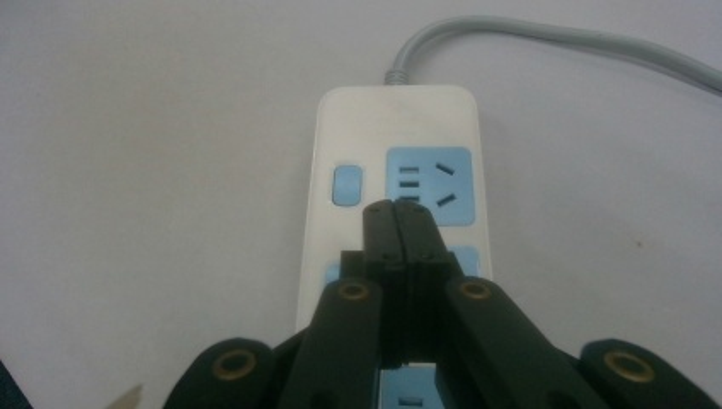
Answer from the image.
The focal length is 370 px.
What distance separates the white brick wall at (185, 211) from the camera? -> white brick wall not found
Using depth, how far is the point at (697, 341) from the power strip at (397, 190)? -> 13.4 cm
